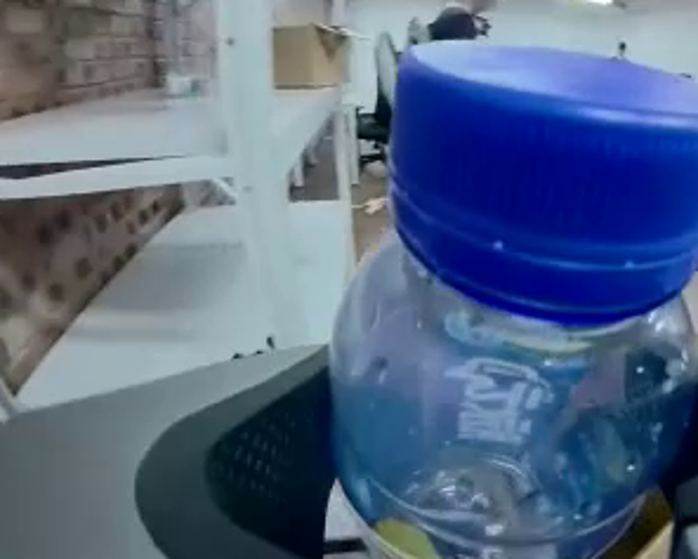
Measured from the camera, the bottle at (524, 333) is 6.5 centimetres away.
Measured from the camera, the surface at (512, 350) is 6.8 centimetres away.
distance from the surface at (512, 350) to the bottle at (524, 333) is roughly 0.4 centimetres
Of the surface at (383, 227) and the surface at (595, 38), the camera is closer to the surface at (383, 227).
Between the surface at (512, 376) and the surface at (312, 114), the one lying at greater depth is the surface at (312, 114).
